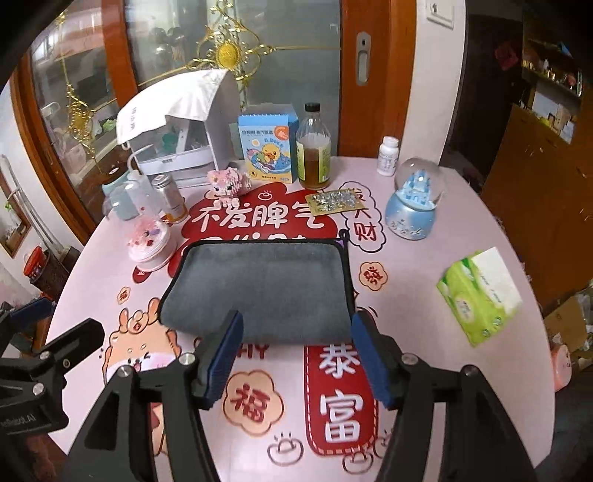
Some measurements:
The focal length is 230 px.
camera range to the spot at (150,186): 390 millimeters
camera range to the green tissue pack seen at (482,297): 248 millimeters
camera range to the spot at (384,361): 79 millimeters
